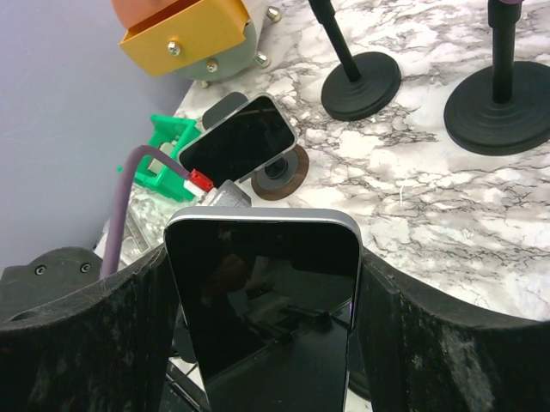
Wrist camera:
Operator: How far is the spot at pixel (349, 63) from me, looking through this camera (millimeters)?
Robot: 439 mm
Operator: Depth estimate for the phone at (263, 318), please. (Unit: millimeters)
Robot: 133 mm
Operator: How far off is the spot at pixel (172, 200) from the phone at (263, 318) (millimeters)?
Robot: 502 mm
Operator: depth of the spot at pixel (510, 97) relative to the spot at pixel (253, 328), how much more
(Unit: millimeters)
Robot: 200 mm
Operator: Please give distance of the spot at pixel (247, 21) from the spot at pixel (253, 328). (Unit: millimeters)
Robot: 523 mm
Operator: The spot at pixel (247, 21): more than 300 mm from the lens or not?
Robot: yes
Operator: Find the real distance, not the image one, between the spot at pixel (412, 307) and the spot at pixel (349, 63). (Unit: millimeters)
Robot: 423 mm
